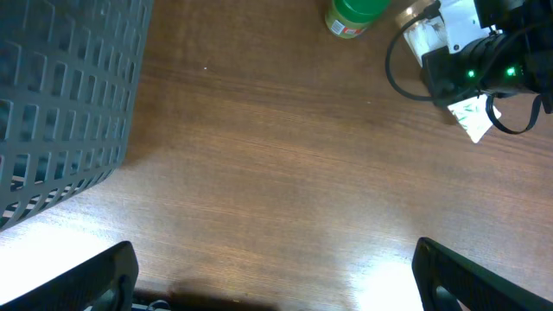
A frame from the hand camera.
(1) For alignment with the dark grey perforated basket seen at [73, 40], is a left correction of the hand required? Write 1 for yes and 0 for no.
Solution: 1
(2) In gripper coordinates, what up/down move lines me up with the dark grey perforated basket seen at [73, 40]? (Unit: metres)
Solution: Up: 0.057 m.
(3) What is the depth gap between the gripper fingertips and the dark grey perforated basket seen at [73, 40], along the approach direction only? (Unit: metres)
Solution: 0.177 m.
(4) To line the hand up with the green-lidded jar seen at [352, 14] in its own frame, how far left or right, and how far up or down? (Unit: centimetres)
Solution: Right: 9.1 cm / up: 7.8 cm.
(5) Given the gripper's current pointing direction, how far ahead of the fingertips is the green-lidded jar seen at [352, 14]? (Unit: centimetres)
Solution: 31.6 cm.
